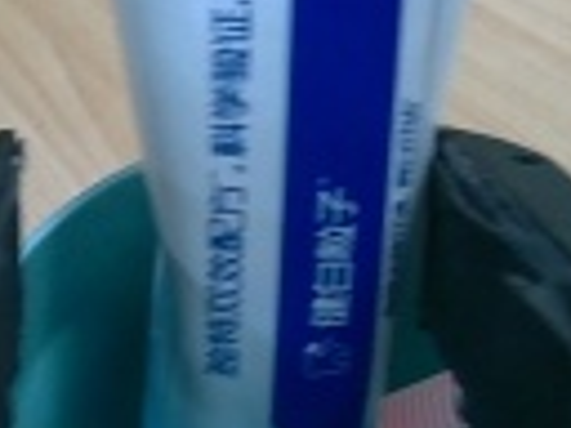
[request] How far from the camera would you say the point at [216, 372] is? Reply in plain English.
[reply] I'd say 10.5 centimeters.
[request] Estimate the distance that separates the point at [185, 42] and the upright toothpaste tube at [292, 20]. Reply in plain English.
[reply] Best guess: 1.0 centimeters.
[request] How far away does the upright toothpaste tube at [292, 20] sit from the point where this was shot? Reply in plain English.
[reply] Its depth is about 9.0 centimeters.
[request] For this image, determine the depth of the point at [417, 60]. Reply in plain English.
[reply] 9.4 centimeters, roughly.
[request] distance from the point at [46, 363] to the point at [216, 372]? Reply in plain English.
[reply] My estimate is 4.1 centimeters.
